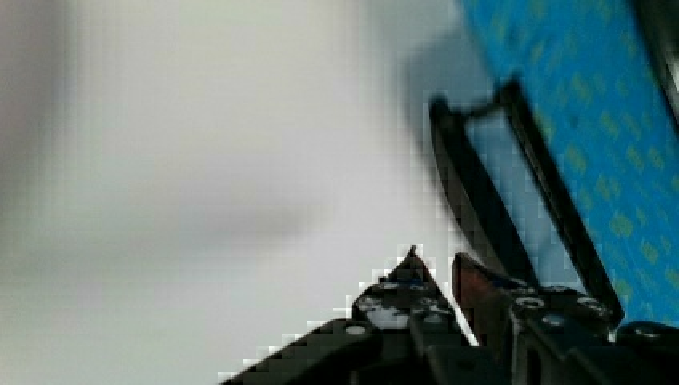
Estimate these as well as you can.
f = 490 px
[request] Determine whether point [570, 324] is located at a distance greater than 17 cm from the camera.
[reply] no
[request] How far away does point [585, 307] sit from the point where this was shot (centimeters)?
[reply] about 12.0 cm
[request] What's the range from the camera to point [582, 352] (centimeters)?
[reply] about 9.4 cm
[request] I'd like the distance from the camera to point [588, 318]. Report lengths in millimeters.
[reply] about 116 mm
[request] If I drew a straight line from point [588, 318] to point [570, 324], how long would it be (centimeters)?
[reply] about 0.9 cm
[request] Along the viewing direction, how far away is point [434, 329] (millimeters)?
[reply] about 107 mm
